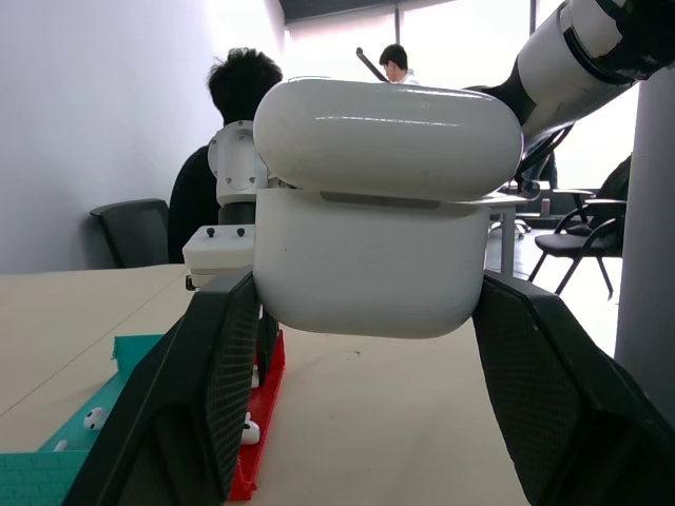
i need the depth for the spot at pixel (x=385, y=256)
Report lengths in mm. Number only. 86
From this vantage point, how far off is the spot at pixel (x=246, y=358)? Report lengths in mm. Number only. 84
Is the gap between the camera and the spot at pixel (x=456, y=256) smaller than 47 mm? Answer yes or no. No.
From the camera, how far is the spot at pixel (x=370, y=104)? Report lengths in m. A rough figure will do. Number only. 0.08
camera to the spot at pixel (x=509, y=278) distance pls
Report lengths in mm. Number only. 89
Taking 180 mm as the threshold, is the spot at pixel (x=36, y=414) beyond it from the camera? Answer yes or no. Yes.
